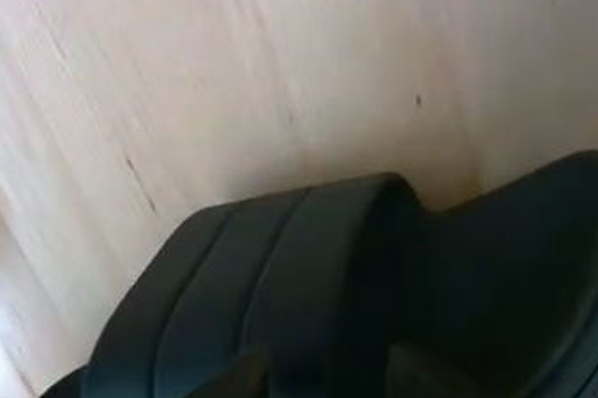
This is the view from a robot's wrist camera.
What's the sideways correction so the jaws line up with the held black slide at (464, 303)? Answer: 2.9 cm right.
Up or down from the gripper's aim in the wrist cam: how far to the held black slide at (464, 303)? Answer: 0.9 cm up.
